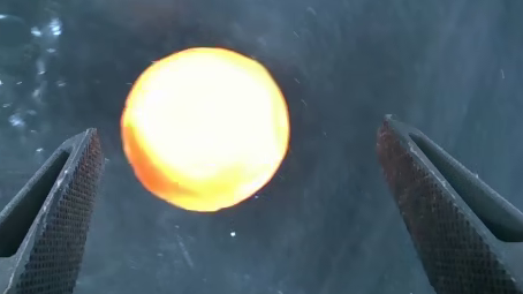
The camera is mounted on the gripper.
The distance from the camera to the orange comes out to 5.1 in.
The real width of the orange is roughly 2.5 in.
